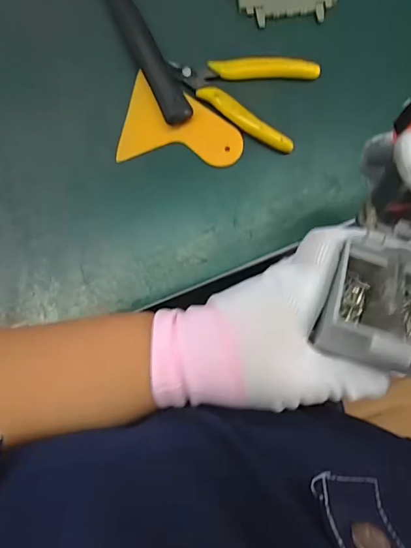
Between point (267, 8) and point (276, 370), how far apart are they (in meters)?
0.318

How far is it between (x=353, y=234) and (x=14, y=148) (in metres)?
0.282

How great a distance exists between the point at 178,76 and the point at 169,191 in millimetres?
97

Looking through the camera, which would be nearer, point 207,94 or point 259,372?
point 259,372

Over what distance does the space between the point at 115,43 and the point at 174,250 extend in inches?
7.26

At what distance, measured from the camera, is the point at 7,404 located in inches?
8.28

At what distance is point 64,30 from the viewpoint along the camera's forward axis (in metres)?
0.361

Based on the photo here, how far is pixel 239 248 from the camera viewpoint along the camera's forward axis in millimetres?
342

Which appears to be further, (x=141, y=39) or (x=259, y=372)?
(x=141, y=39)

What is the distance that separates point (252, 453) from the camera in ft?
0.629

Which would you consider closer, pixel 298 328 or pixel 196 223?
pixel 298 328

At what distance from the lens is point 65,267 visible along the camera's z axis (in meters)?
0.341

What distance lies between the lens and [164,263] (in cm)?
34.3

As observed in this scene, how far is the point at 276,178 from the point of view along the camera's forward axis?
1.151ft

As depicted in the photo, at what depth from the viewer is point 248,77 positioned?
1.184 feet

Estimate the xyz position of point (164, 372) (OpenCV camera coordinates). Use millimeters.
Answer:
(-22, 52, 222)

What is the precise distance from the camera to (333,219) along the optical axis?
1.114 feet

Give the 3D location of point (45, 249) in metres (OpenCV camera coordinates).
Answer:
(-0.130, -0.020, 0.342)

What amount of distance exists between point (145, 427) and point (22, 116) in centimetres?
28.1

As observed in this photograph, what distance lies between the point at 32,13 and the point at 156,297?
26.9cm

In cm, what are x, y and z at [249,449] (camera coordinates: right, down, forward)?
(2.0, 8.1, 19.4)
